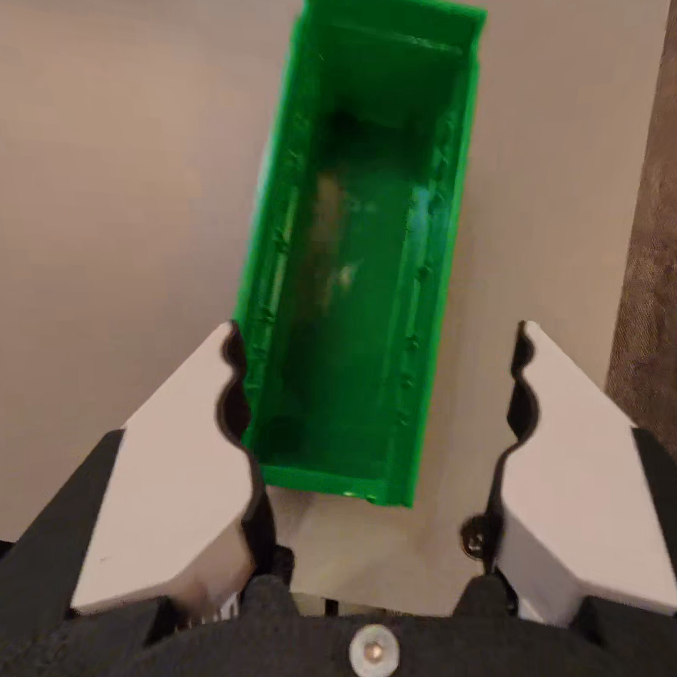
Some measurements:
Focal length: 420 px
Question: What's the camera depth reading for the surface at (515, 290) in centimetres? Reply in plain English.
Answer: The estimated depth of the surface at (515, 290) from the camera is 32.7 cm.

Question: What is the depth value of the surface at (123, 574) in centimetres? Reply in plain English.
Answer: The camera depth at the surface at (123, 574) is 6.3 cm.

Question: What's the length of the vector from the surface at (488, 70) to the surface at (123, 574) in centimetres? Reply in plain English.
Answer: From the surface at (488, 70) to the surface at (123, 574) it is 41.6 cm.

